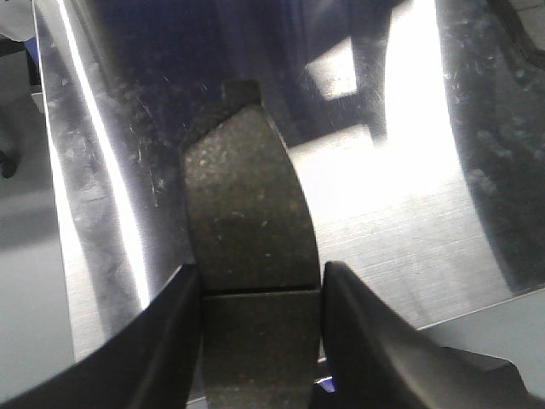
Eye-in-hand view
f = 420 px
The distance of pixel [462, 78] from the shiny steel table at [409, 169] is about 4.2 in.
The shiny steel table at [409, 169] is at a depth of 13.3 in.
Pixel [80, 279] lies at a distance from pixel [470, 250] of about 11.2 in.
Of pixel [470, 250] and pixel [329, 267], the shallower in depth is pixel [329, 267].
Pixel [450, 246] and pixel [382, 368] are 10.6 in apart.
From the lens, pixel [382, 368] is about 2.8 in away.
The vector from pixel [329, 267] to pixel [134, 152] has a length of 10.3 in.
